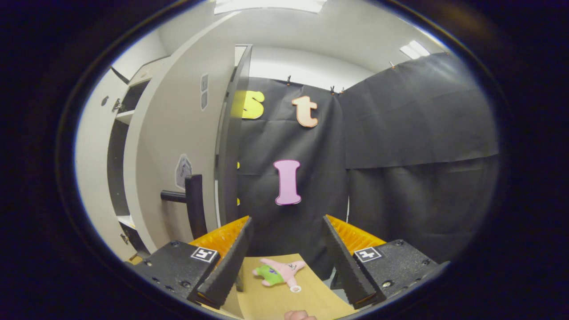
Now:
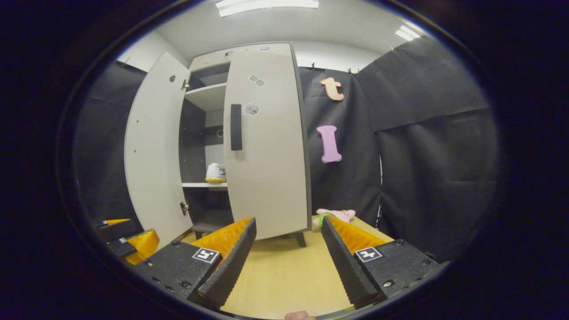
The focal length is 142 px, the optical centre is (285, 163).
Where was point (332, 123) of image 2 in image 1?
[295, 157]
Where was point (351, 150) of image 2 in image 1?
[314, 190]
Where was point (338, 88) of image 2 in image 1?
[312, 110]
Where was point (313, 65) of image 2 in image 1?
[289, 78]
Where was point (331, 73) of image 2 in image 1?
[309, 91]
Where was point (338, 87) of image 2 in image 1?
[313, 109]
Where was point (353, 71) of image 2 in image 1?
[336, 90]
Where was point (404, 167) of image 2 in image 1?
[376, 215]
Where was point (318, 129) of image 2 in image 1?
[276, 164]
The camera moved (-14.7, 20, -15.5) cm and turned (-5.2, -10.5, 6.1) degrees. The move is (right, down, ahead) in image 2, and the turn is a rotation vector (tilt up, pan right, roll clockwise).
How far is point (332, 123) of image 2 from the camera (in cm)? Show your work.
Match in image 1: (295, 157)
Lens distortion: too large to triangulate
Depth by eye ~ 98.0 cm
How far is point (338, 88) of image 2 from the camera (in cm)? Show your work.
Match in image 1: (312, 110)
Lens distortion: too large to triangulate
Depth by eye ~ 99.6 cm
